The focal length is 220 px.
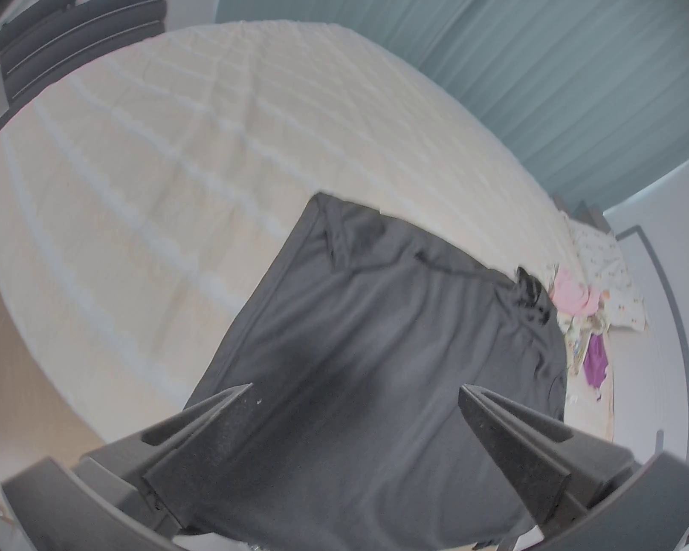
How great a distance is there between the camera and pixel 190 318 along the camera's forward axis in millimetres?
145

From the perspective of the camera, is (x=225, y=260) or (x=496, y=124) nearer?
(x=225, y=260)

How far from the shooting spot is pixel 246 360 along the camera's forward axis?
5.72 inches

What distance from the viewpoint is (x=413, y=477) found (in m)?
0.15

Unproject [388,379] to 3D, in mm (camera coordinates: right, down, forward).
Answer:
(39, 93, 184)

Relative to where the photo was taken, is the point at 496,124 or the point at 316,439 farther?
the point at 496,124

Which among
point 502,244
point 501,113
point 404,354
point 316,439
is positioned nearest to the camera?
point 316,439

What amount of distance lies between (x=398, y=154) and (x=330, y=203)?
0.20m

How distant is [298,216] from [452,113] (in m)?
0.82

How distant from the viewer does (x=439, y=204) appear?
13.00 inches

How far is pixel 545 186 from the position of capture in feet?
3.78

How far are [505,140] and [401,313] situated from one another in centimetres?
160.6

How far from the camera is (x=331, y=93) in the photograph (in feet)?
1.12

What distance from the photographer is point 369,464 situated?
14.6cm

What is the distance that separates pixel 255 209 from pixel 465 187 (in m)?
0.41

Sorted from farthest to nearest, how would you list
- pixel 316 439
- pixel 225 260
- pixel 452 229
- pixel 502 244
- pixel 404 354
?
pixel 502 244 > pixel 452 229 > pixel 404 354 > pixel 225 260 > pixel 316 439

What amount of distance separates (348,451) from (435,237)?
262 mm

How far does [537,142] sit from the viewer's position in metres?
0.98

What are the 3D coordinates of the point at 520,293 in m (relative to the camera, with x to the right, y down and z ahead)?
(0.316, 0.030, 0.327)

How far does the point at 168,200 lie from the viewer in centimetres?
16.7

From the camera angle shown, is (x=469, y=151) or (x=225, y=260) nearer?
(x=225, y=260)

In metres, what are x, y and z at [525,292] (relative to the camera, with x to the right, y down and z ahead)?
(0.334, 0.028, 0.334)

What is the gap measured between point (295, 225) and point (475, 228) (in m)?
0.32
